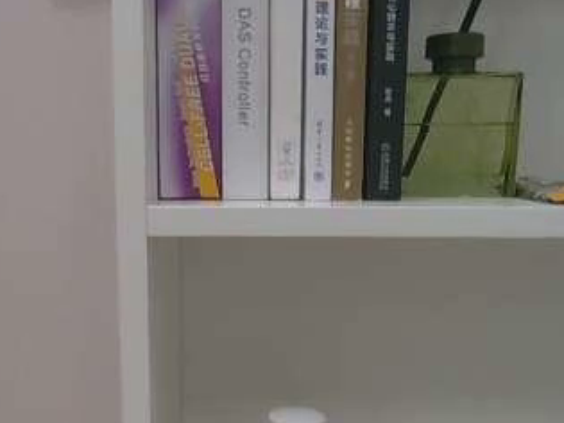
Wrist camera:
Question: Compute the depth of the surface at (61, 103) in camera coordinates. Report lengths in cm. Digits only.
Answer: 65.0

Question: What distance separates the surface at (296, 171) from the camera? Report lengths in cm. Digits only.
Answer: 47.2

Question: Of the surface at (554, 336) and the surface at (314, 232), which sits deeper in the scene?
Answer: surface at (554, 336)

Question: Measure the surface at (285, 47) to the surface at (314, 232), straight line. Report lengths in cm. Digits only.
Answer: 12.7

